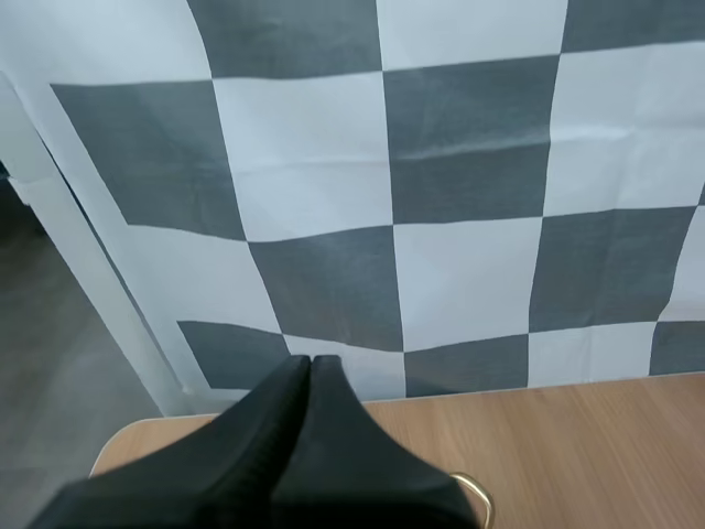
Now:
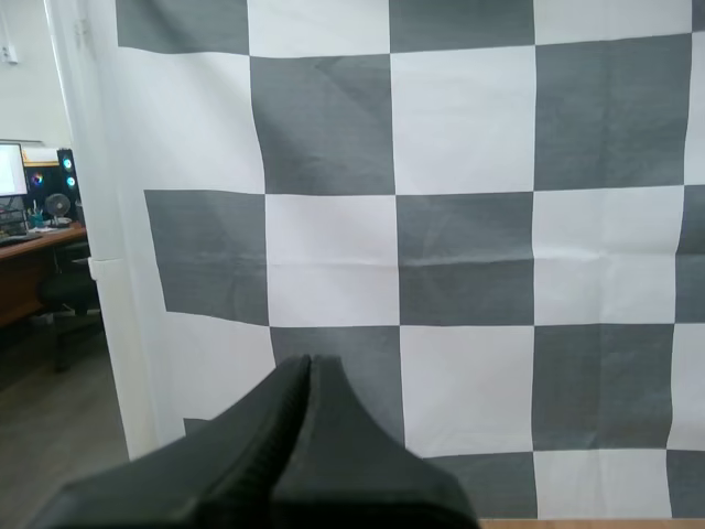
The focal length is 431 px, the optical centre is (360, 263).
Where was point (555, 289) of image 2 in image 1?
[571, 175]
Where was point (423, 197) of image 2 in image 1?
[418, 72]
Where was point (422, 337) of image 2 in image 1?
[418, 236]
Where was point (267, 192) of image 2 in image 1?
[214, 76]
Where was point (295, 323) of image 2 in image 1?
[277, 233]
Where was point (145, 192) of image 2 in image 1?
[54, 87]
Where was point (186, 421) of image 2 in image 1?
[181, 325]
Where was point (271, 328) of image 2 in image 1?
[249, 244]
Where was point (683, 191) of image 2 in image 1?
out of view
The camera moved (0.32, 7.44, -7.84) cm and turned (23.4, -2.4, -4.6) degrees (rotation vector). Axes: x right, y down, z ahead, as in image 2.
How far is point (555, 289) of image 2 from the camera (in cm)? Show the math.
Same point in image 1: (571, 175)
Lens distortion: small
Corrected for the turn = (571, 175) rotated by (-23.4, 2.4, 4.6) degrees = (595, 372)
Parallax in y = 372 - 289 = 83 px
Pixels from centre = 372 - 263 = 109 px
Depth = (focal length * move down - pixels from centre * move ahead) / parallax = (431 * 7.44 - 109 * (-7.84)) / 83 = (3206.64 - (-854.56)) / 83 = 4061.2 / 83 = 48.9 cm
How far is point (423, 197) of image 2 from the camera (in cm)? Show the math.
Same point in image 1: (418, 72)
Lens distortion: small
Corrected for the turn = (418, 72) rotated by (-23.4, 2.4, 4.6) degrees = (438, 264)
Parallax in y = 264 - 197 = 67 px
Pixels from centre = 264 - 263 = 1 px
Depth = (focal length * move down - pixels from centre * move ahead) / parallax = (431 * 7.44 - 1 * (-7.84)) / 67 = (3206.64 - (-7.84)) / 67 = 3214.48 / 67 = 48.0 cm
